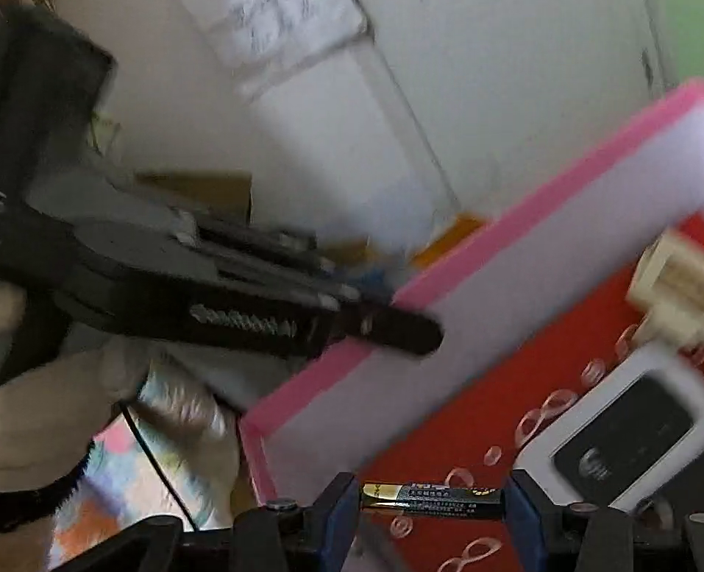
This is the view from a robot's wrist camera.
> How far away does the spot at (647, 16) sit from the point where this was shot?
1.219 metres
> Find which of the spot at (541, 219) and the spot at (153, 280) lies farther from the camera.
The spot at (541, 219)
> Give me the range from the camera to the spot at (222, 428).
1.005 metres
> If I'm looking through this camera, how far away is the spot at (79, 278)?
0.126 metres
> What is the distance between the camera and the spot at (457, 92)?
1.182 metres
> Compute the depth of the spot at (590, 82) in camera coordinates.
1.255 metres
